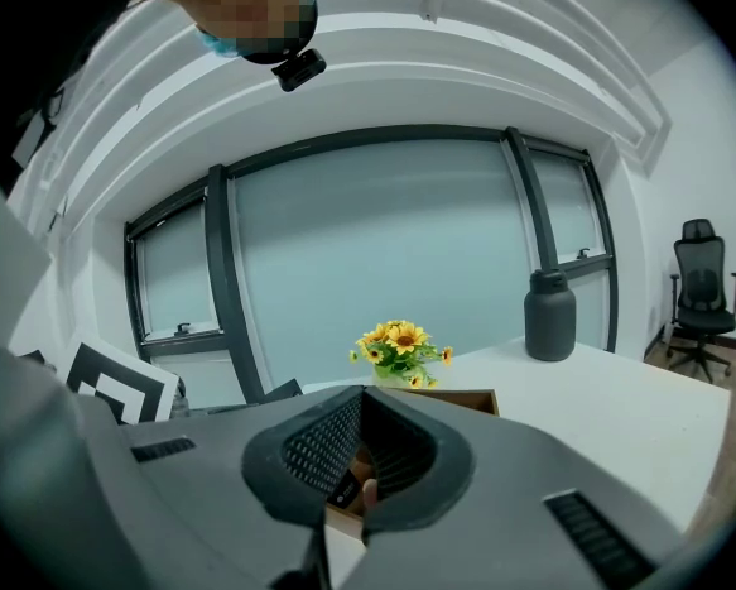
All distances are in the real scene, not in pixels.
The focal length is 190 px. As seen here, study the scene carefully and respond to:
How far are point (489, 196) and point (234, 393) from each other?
1775 millimetres

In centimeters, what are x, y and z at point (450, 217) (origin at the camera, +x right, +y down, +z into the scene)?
(40.0, -37.5, 85.2)

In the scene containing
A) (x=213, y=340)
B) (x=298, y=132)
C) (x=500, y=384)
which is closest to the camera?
(x=500, y=384)

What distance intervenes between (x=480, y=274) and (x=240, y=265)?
1.205m

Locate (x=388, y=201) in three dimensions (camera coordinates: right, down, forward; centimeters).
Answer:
(9.6, -44.2, 84.6)

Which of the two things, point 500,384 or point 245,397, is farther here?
point 245,397

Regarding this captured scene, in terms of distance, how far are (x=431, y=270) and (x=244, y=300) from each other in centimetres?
93.4

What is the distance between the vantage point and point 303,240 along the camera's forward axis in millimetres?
856

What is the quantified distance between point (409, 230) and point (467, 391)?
77.9 cm

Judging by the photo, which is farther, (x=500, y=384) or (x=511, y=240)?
(x=511, y=240)

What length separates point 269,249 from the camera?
85.8 centimetres

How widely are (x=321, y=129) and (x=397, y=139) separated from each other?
0.380 m

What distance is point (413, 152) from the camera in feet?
2.720

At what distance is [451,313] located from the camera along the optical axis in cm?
88.2

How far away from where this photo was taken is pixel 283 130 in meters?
0.663

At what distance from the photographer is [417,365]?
35.1 centimetres

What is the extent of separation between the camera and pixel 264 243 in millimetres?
856

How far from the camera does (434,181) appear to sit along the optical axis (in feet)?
2.755

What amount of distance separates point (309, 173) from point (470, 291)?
986 mm

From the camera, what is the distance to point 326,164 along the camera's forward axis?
0.832 metres

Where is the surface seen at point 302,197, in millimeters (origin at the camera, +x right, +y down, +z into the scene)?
(-319, -474, 842)

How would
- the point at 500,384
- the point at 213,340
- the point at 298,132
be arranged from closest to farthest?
1. the point at 500,384
2. the point at 298,132
3. the point at 213,340

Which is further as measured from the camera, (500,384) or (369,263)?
(369,263)
